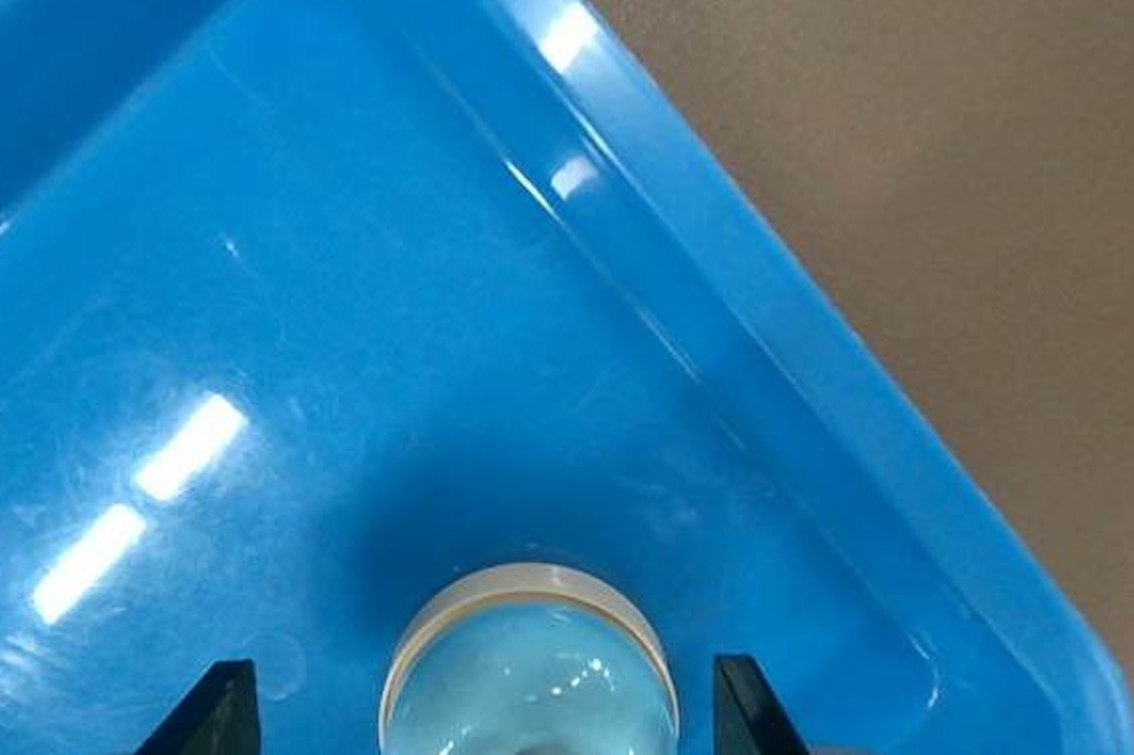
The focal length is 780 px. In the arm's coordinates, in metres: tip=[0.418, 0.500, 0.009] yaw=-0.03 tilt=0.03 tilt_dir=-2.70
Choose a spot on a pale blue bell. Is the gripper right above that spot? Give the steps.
Pale blue bell: pixel (525, 705)
Where the gripper would land: (484, 671)
Gap right in the image: about 0.009 m
Gap up in the image: about 0.002 m
Image right, in the arm's axes = (cos(yaw), sin(yaw)) = (cos(-0.03), sin(-0.03)) = (1.000, -0.030)
Image up, in the arm's axes = (-sin(yaw), cos(yaw)) = (0.030, 1.000)
Move = gap right * image right + gap up * image up = 0.009 * (1.000, -0.030) + 0.002 * (0.030, 1.000) = (0.009, 0.002) m
Goal = tip + move = (0.418, 0.500) + (0.009, 0.002) = (0.427, 0.502) m
Distance to move = sqrt(0.009^2 + 0.002^2) = 0.009 m
Lined up (within 0.02 m)? 0.009 < 0.02, so yes
